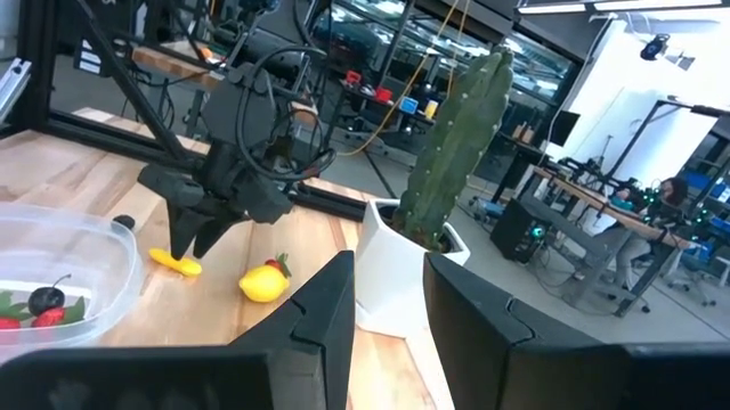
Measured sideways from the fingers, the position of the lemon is 12.4 centimetres left.
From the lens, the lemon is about 42.9 centimetres away.
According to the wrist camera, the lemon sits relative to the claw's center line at 18.1 centimetres down.
